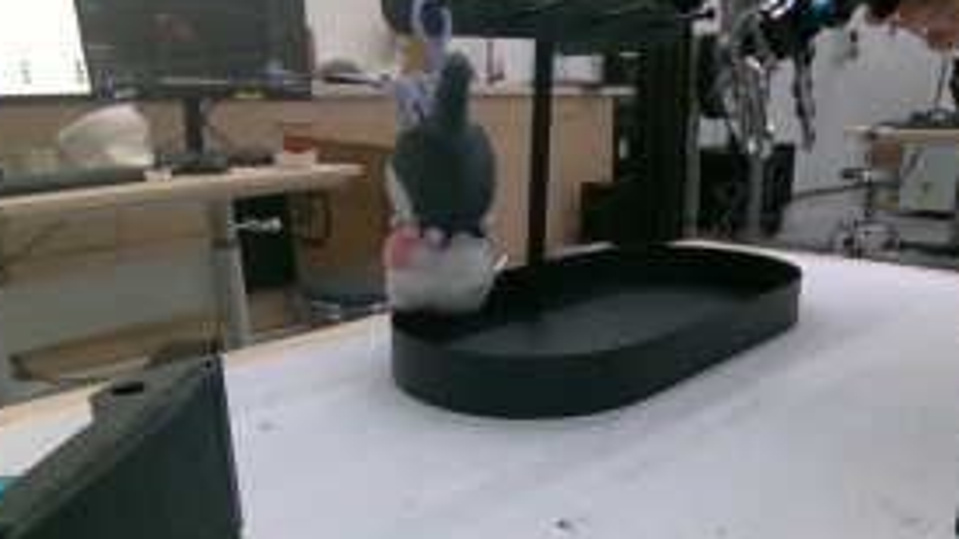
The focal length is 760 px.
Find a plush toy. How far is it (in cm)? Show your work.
Location: (442, 166)
Endpoints: (436, 309), (445, 54)
Apparent size = sqrt((445 - 436)^2 + (309 - 54)^2) = 255 px
Real size ≈ 12.6 cm
Depth = focal length * real size / apparent size = 760 * 12.6 / 255 = 37.6 cm
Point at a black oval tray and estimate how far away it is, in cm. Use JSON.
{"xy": [600, 323], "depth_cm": 47.8}
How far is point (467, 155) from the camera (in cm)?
36.5
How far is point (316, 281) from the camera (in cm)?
147.5
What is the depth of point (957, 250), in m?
2.764
